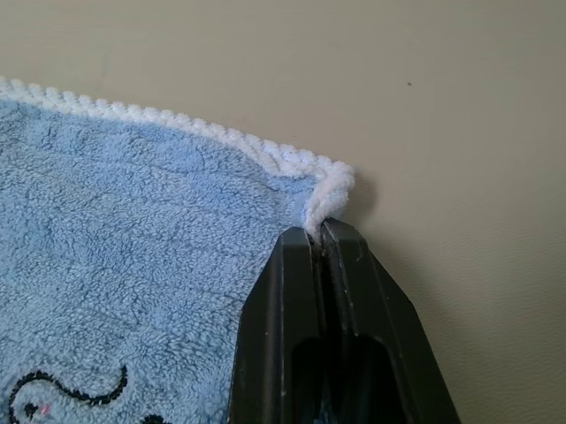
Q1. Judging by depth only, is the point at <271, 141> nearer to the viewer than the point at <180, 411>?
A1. No

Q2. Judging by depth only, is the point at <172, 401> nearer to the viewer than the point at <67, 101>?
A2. Yes

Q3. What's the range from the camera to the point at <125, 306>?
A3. 9 centimeters

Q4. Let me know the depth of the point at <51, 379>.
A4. 8 centimeters

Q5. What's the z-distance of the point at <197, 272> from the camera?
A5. 9 centimeters

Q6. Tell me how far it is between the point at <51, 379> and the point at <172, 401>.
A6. 3 centimeters

